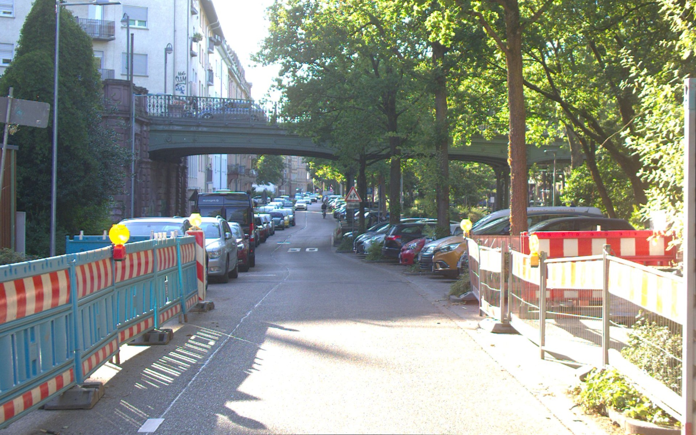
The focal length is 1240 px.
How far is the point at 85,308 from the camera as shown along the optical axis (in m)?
9.47

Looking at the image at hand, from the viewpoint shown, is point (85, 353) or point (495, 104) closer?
point (85, 353)

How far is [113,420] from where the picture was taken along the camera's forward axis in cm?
857

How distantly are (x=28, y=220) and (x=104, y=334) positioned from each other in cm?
2303

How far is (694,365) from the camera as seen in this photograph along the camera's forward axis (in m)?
7.12

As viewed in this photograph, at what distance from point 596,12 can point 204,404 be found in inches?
1164

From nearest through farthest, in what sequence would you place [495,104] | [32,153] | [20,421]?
[20,421], [32,153], [495,104]

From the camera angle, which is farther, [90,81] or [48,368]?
[90,81]

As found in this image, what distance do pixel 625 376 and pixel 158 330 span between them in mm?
5783

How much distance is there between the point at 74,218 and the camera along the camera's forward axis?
128 ft

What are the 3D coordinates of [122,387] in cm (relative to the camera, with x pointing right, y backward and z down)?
(-181, -1006, 141)

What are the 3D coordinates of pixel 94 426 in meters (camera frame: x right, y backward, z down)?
(-1.70, -8.37, 1.43)

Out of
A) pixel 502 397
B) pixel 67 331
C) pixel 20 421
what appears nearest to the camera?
pixel 20 421

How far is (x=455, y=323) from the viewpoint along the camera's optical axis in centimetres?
1646

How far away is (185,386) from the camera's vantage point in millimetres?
10134

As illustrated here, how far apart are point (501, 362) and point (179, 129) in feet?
167

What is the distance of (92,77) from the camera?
3893 cm

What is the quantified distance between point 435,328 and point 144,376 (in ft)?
18.6

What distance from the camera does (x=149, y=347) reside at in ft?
42.5

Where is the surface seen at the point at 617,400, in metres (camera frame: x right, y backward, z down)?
(1.89, -8.63, 1.29)

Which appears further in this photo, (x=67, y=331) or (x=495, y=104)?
(x=495, y=104)

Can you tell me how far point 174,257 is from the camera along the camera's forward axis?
48.0ft

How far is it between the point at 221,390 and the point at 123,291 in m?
2.05
